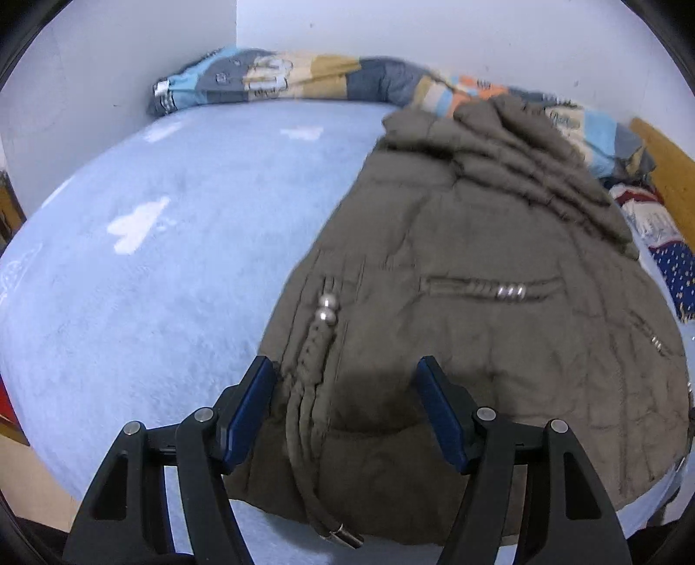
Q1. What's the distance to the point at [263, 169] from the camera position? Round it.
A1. It's 30 cm away.

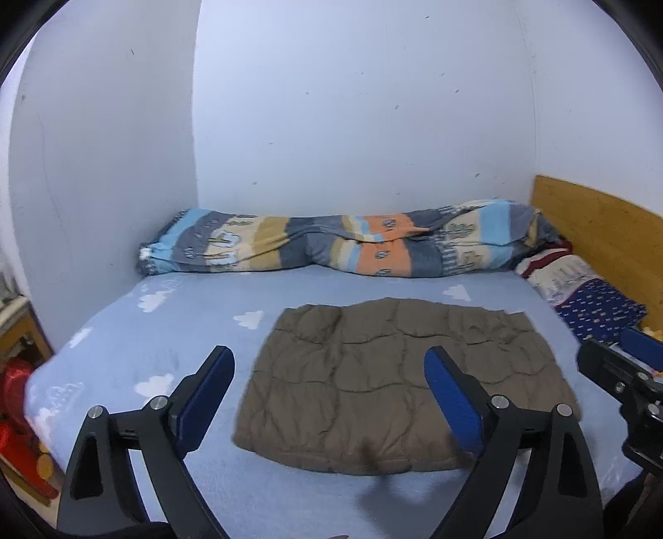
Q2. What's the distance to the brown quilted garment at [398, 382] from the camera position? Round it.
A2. It's 31 cm away.

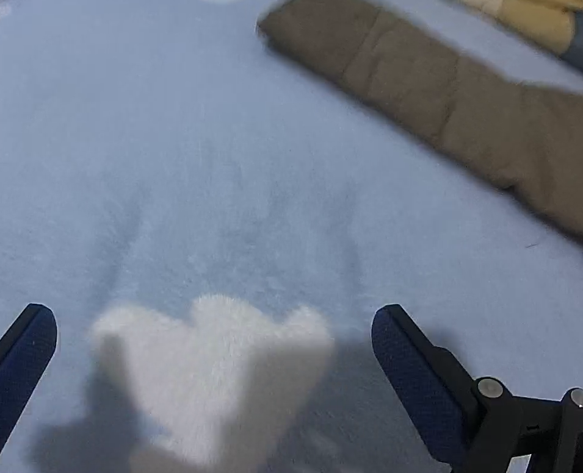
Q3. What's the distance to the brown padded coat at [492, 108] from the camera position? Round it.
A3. It's 23 cm away.

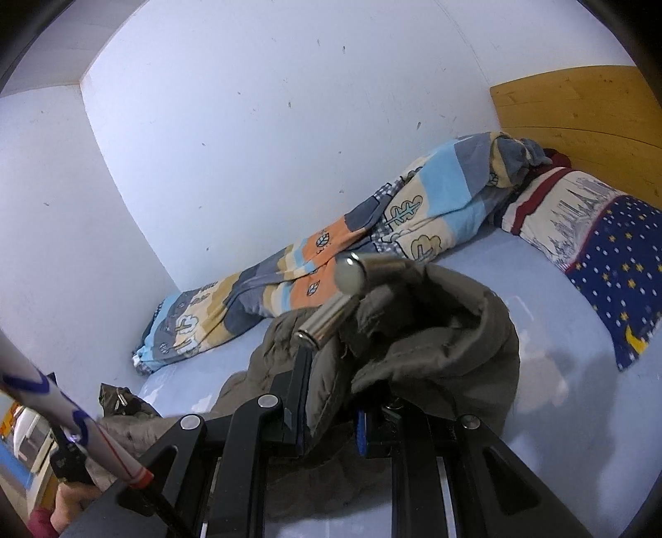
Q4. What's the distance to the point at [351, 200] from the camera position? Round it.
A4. It's 106 cm away.

